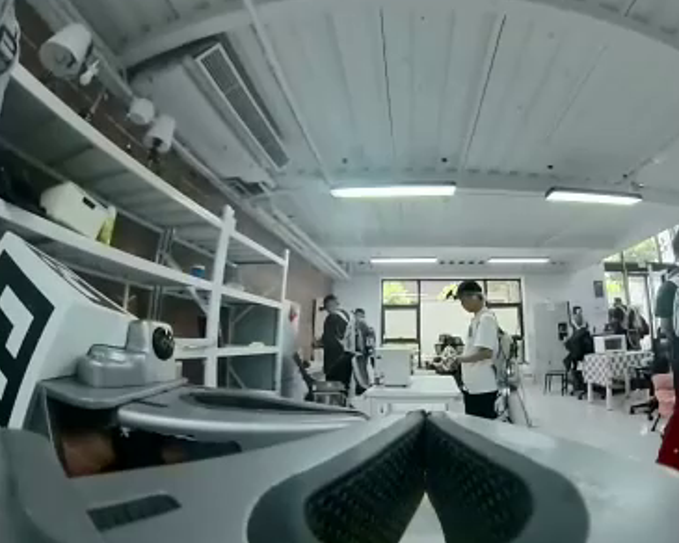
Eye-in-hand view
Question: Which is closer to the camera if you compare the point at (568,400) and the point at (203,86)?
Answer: the point at (203,86)

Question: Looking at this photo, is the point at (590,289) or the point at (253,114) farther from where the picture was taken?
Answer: the point at (590,289)

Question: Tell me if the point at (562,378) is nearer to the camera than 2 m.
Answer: no

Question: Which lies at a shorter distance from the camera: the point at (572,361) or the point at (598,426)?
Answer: the point at (598,426)

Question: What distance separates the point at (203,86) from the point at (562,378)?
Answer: 6.40 m

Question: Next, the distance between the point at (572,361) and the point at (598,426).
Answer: 1.95 m

